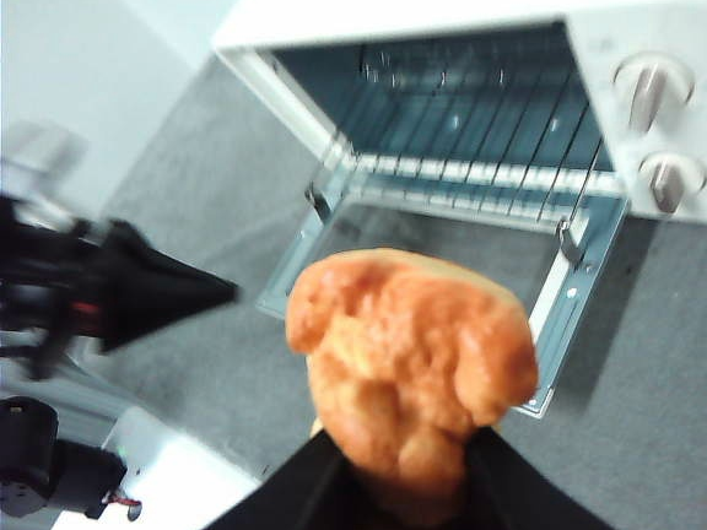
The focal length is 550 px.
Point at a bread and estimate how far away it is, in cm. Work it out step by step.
Location: (419, 346)
Opposite edges: (290, 303), (486, 425)
Span in pixels = √((486 - 290)² + (425 - 303)²) = 231 px
Actual span ≈ 4.0 cm
Distance = focal length · actual span / span in pixels = 550 · 4.0 / 231 = 9.5 cm
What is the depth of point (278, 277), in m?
0.579
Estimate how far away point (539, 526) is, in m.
0.073
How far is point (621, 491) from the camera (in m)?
0.334
